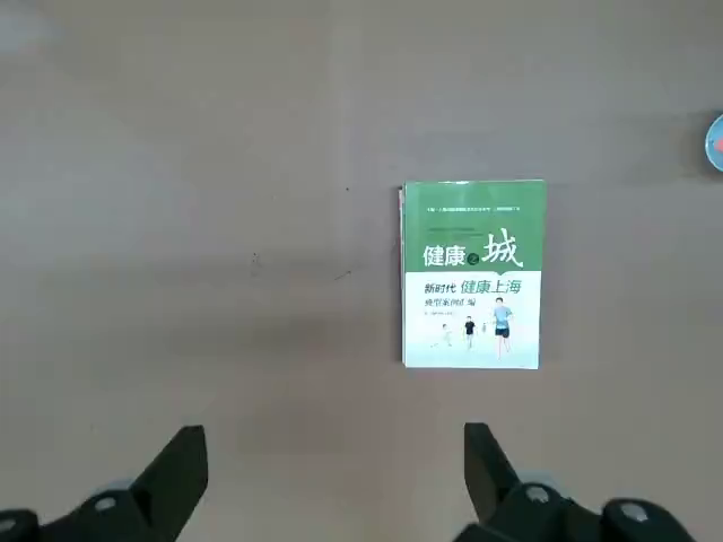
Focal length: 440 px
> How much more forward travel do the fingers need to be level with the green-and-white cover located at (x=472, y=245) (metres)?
0.402 meters
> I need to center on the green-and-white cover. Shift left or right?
right
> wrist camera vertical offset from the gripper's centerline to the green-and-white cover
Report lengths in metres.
up: 0.043 meters
